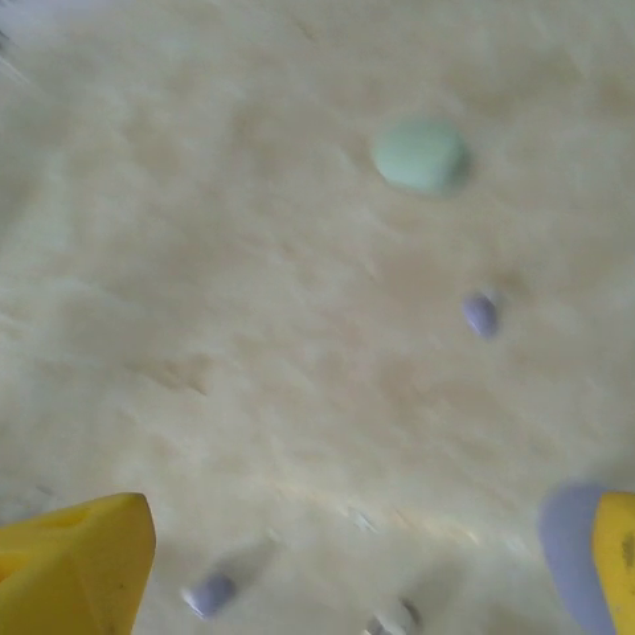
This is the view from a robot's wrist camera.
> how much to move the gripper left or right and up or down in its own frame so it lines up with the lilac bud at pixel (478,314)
Right 5.8 centimetres / down 4.3 centimetres.
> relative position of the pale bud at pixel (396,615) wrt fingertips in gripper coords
Right 1.3 centimetres / down 16.0 centimetres / forward 9.2 centimetres.
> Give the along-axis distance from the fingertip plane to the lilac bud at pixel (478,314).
18.1 centimetres.
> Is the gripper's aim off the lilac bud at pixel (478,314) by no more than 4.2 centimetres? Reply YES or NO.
NO.
